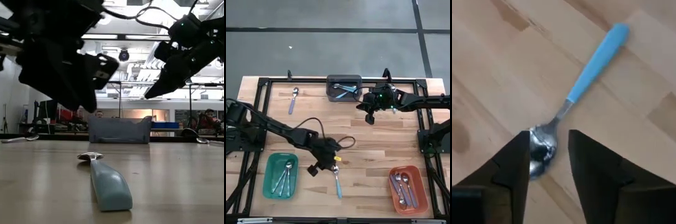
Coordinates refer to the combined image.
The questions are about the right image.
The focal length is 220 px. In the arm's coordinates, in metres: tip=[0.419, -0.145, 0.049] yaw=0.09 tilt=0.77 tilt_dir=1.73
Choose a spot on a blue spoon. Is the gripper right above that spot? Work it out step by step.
Blue spoon: at (593, 67)
Spot straight below the gripper: (551, 159)
Error right in the image: about 0.037 m
Error up in the image: about 0.071 m
Image right, in the arm's axes = (cos(yaw), sin(yaw)) = (cos(0.09), sin(0.09)) = (0.996, 0.090)
Image up, in the arm's axes = (-sin(yaw), cos(yaw)) = (-0.090, 0.996)
Move = error right * image right + error up * image up = 0.037 * (0.996, 0.090) + 0.071 * (-0.090, 0.996) = (0.030, 0.074) m
Target = tip + move = (0.419, -0.145) + (0.030, 0.074) = (0.449, -0.071) m
Length of the move = sqrt(0.030^2 + 0.074^2) = 0.080 m
Lined up (within 0.02 m)? 0.080 >= 0.02, so no
